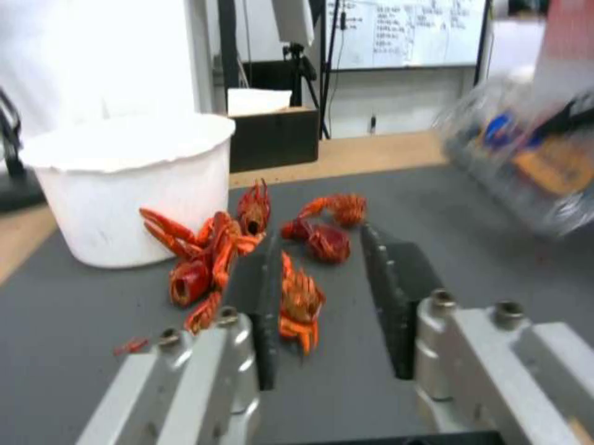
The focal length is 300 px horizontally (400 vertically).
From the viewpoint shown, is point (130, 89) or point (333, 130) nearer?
point (130, 89)

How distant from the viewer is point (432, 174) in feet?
1.692

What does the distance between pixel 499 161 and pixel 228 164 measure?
30.3cm

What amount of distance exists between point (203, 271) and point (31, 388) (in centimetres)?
12.8

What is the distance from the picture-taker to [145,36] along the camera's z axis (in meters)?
0.590

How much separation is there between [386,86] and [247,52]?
52.68 inches

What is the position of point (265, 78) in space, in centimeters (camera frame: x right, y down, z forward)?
(-25.6, -92.3, 253.2)

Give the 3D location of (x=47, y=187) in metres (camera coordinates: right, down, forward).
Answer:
(-0.239, -0.027, 0.286)

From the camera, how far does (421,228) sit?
36.3 cm

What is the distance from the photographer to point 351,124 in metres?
2.942

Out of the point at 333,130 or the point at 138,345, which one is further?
the point at 333,130

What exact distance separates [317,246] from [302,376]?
0.117 meters

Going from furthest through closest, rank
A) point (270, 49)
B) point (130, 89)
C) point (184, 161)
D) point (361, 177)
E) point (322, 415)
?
point (270, 49), point (130, 89), point (361, 177), point (184, 161), point (322, 415)

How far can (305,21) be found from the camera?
1135 millimetres

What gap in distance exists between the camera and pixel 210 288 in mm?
274

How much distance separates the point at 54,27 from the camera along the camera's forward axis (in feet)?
1.879

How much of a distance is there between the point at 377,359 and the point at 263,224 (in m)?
0.179

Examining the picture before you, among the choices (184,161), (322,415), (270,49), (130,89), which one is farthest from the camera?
(270,49)

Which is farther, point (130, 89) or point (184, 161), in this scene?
point (130, 89)

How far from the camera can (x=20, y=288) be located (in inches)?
11.59

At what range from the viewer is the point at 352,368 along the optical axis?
8.21 inches

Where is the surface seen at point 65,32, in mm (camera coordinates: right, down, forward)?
(-448, -281, 578)

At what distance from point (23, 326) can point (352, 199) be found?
1.076 feet
